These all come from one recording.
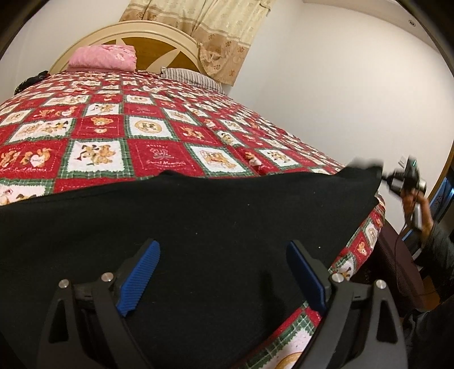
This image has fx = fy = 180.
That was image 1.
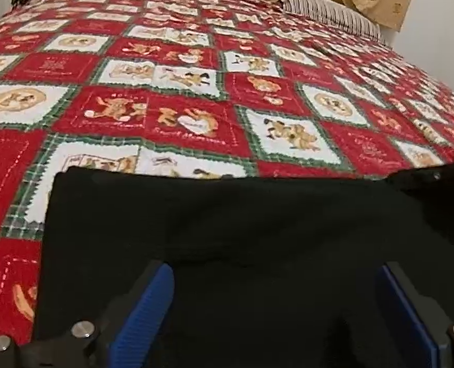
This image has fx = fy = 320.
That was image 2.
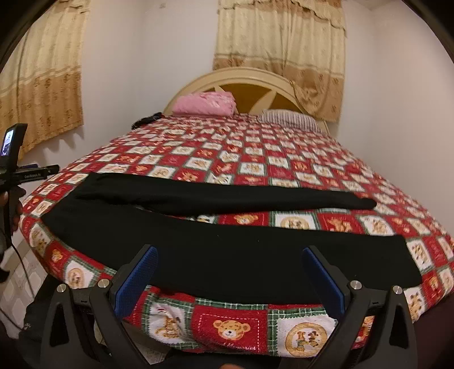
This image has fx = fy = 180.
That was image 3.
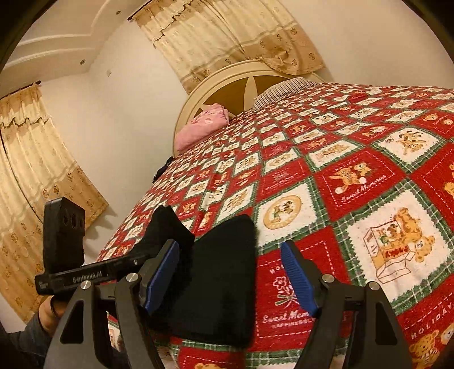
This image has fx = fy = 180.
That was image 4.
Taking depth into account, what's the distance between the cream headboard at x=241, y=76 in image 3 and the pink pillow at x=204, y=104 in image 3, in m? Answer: 0.57 m or so.
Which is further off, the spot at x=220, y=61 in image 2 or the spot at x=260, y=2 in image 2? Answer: The more distant is the spot at x=260, y=2 in image 2.
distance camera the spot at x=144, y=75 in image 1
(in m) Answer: About 0.97 m from the camera.
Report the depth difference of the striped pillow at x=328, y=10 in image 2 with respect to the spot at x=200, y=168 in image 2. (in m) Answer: I'd say 1.22 m.
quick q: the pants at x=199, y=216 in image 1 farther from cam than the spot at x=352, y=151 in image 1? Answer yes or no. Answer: No.
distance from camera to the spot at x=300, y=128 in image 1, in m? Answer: Around 1.69 m.
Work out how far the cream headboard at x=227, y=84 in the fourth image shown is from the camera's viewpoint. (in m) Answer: Close to 1.55 m.
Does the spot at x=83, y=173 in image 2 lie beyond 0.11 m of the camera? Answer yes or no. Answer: Yes.
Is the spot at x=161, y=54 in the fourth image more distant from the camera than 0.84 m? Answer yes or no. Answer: Yes.
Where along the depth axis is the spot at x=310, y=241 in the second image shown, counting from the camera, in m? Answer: I'd say 0.16 m.
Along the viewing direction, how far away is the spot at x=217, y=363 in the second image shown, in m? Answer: It's about 0.10 m away.
